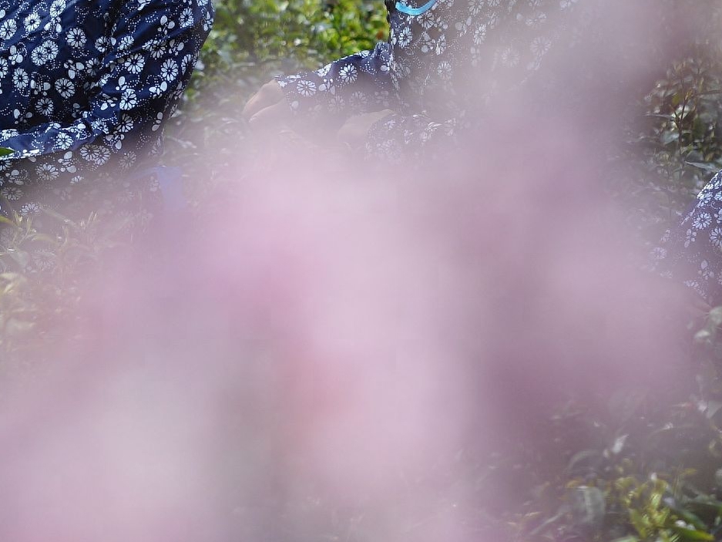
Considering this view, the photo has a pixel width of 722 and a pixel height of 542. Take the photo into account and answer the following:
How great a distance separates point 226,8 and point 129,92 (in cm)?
391

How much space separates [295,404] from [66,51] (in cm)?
179

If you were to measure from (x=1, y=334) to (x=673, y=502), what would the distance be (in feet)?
2.73

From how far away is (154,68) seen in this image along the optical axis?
564 cm

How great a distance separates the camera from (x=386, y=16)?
8683 millimetres

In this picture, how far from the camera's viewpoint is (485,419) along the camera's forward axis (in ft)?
13.5

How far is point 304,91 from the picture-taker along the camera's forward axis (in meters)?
6.07

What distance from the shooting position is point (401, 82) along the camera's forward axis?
6.07 meters

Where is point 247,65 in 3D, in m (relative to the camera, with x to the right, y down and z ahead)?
(-0.30, -0.54, 8.80)

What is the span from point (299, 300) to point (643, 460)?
52cm

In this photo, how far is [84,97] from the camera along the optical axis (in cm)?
570

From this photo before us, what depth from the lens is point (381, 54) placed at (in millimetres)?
6188

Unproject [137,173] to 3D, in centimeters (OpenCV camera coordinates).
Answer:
(-38, -16, 559)

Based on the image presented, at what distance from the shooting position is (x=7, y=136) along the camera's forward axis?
537 centimetres

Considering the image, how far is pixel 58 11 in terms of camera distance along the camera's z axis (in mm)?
5646

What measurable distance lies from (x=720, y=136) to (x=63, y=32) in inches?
115

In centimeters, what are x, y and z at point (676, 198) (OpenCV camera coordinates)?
(66, -15, 693)

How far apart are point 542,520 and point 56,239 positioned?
2.93 feet
